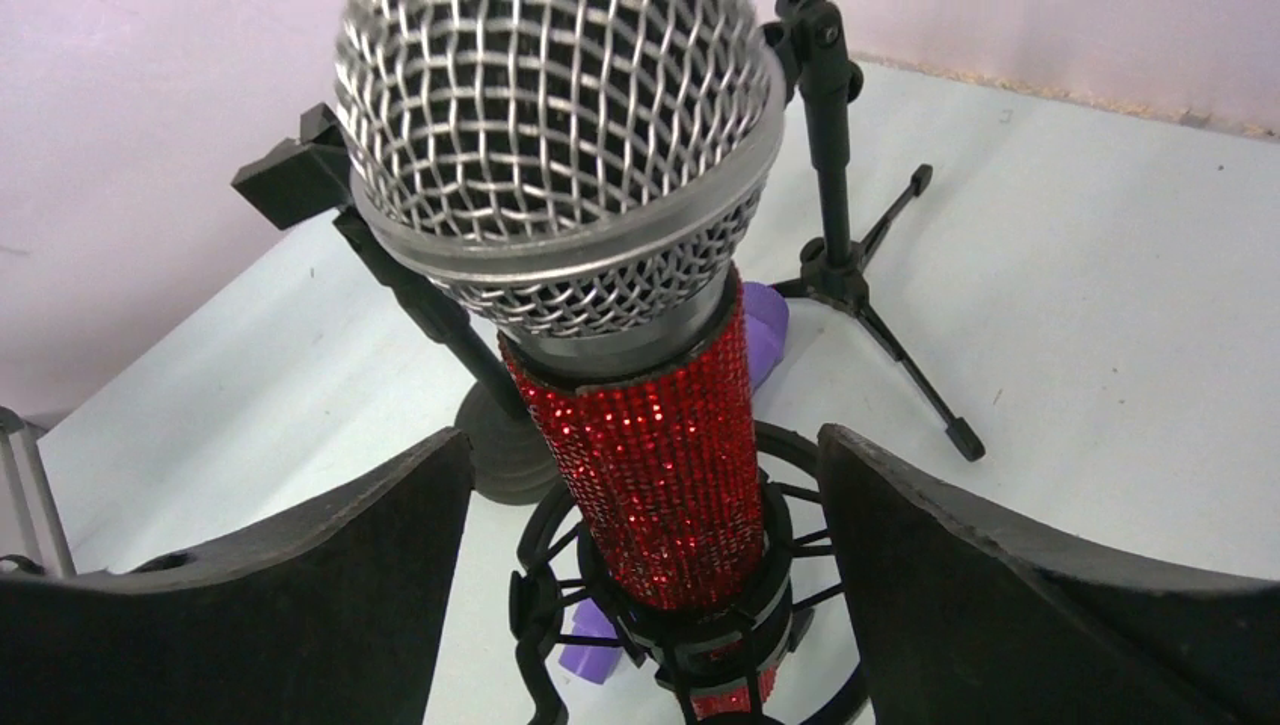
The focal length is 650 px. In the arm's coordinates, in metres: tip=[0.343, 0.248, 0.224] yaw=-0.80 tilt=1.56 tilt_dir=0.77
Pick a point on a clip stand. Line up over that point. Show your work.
Clip stand: at (806, 37)
Going straight down, the gripper lands at: (774, 663)
Offset right in the picture ≈ 0.064 m
Offset up in the picture ≈ 0.184 m
Picture right, in the arm's axes = (cos(yaw), sin(yaw)) = (cos(-0.80), sin(-0.80)) = (0.697, -0.717)
Picture up, in the arm's axes = (-sin(yaw), cos(yaw)) = (0.717, 0.697)
Move = offset right · picture right + offset up · picture up = 0.064 · (0.697, -0.717) + 0.184 · (0.717, 0.697) = (0.177, 0.082) m
New position = tip + move = (0.343, 0.248) + (0.177, 0.082) = (0.520, 0.330) m
Length of the move = √(0.177² + 0.082²) = 0.195 m
Lined up already (within 0.02 m)? 0.195 ≥ 0.02, so no
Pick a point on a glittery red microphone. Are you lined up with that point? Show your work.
Glittery red microphone: at (562, 124)
Going straight down, the gripper lands at: (774, 663)
Offset right in the picture ≈ 0.021 m (as if seen from straight overhead; perspective puts the point's pixel left of the landing spot)
Offset up in the picture ≈ -0.026 m (as if seen from straight overhead; perspective puts the point's pixel above the landing spot)
Picture right, in the arm's axes = (cos(yaw), sin(yaw)) = (cos(-0.80), sin(-0.80)) = (0.697, -0.717)
Picture up, in the arm's axes = (-sin(yaw), cos(yaw)) = (0.717, 0.697)
Move = offset right · picture right + offset up · picture up = 0.021 · (0.697, -0.717) + (-0.026) · (0.717, 0.697) = (-0.004, -0.033) m
New position = tip + move = (0.343, 0.248) + (-0.004, -0.033) = (0.339, 0.215) m
Length of the move = √((-0.004)² + (-0.033)²) = 0.033 m
Lined up (within 0.02 m)? 0.033 ≥ 0.02, so no
